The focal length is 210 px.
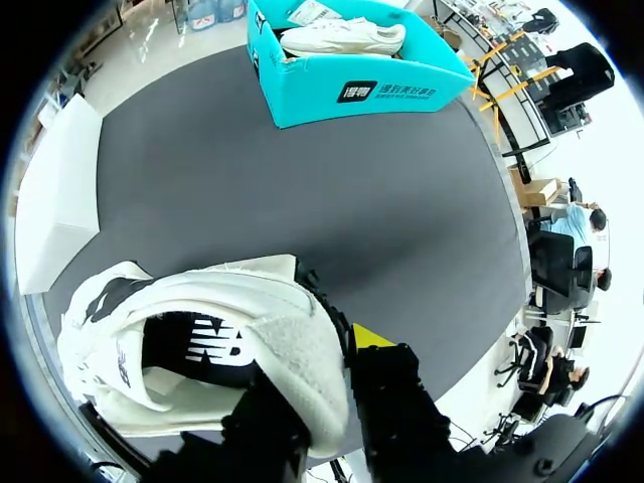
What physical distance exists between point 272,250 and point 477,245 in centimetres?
45.3

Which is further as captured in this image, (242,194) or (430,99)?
(430,99)

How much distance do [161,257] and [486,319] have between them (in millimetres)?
729

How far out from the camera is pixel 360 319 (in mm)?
337

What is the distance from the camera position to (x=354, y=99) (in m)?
0.286

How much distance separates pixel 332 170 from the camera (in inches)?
13.07

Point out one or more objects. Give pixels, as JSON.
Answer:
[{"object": "shoe", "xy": [242, 301]}, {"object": "dark insole", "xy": [192, 351]}]

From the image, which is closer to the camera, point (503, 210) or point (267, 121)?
point (267, 121)

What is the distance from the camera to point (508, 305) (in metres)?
0.482

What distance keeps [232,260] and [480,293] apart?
1.770 ft

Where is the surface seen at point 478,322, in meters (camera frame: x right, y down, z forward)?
(0.363, 0.192, 0.430)

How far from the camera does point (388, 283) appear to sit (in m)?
0.354

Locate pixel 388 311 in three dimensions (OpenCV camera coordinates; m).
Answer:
(0.091, 0.112, 0.352)

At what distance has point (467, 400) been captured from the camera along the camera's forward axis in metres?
1.466

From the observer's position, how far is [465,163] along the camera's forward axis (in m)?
0.432

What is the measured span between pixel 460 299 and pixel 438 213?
198mm

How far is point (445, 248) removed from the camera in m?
0.395

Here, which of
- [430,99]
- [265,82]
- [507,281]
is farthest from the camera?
[507,281]
